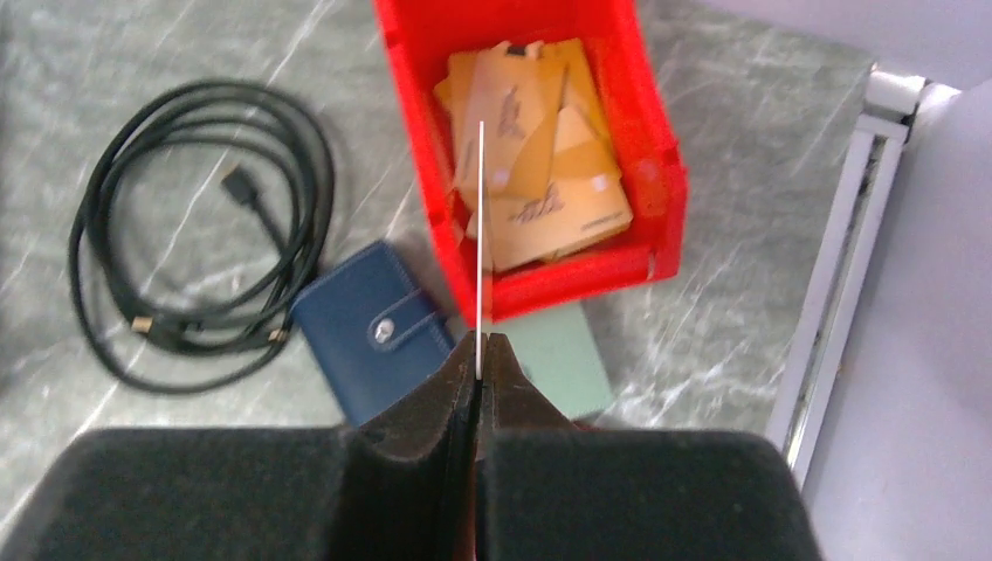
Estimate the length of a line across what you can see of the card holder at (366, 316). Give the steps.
Actual size ≈ 7.4 cm
Opposite edges: (319, 366), (426, 294)
Size in the image = sqrt((426 - 319)^2 + (366 - 294)^2) = 129 px
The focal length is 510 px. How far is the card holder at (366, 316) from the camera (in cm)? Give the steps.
Depth = focal length * actual size / size in the image = 510 * 7.4 / 129 = 29.3 cm
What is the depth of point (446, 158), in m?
0.300
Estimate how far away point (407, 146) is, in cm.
31.8
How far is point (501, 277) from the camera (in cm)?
30.0
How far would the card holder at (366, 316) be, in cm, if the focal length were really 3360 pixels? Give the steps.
Depth = focal length * actual size / size in the image = 3360 * 7.4 / 129 = 192.7 cm
